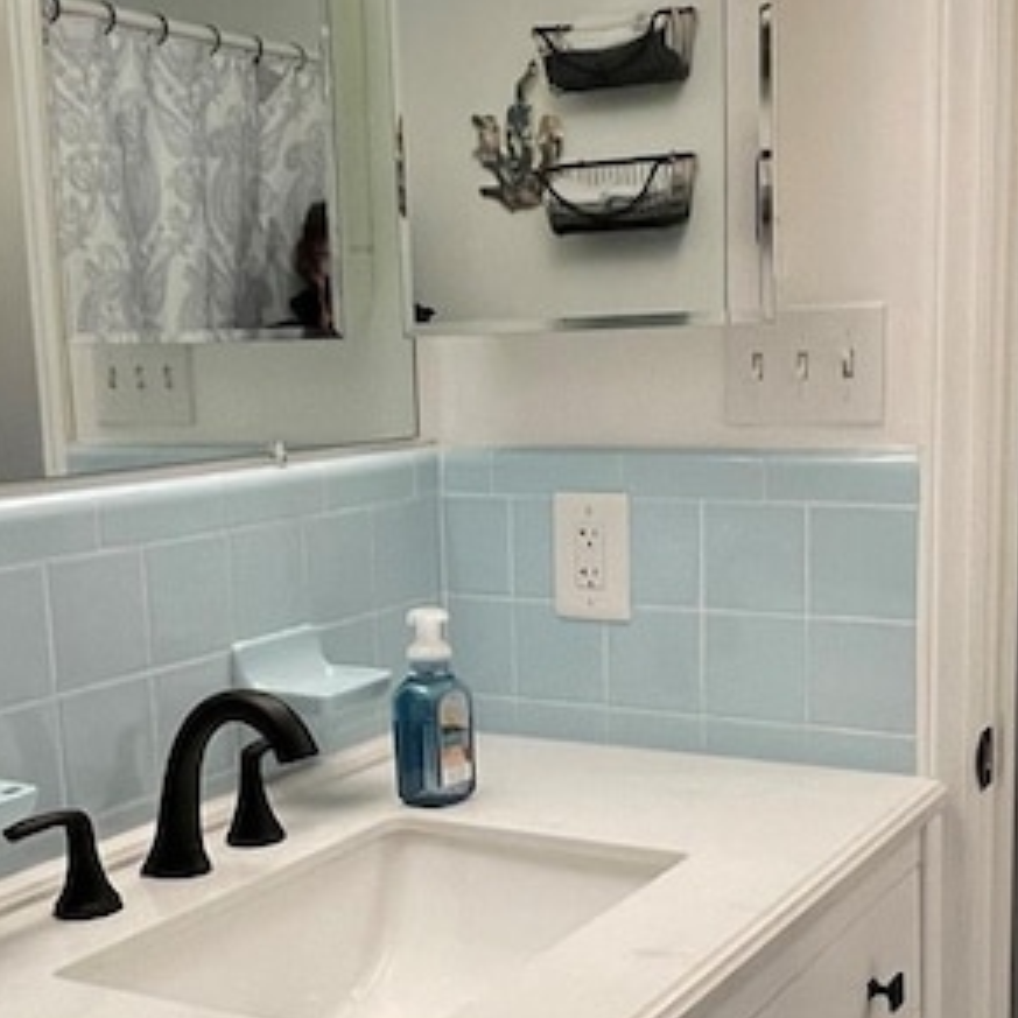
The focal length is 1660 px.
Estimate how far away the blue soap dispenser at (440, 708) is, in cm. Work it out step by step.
Opposite edges: (427, 604), (438, 810)
Physical size: about 18.6 cm
Apparent size = sqrt((438 - 427)^2 + (810 - 604)^2) = 206 px
Depth = focal length * physical size / apparent size = 1660 * 18.6 / 206 = 149.9 cm
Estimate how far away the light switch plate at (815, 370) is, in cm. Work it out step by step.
Opposite edges: (723, 370), (885, 370)
Physical size: about 15.2 cm
Apparent size = 885 - 723 = 162 px
Depth = focal length * physical size / apparent size = 1660 * 15.2 / 162 = 155.8 cm
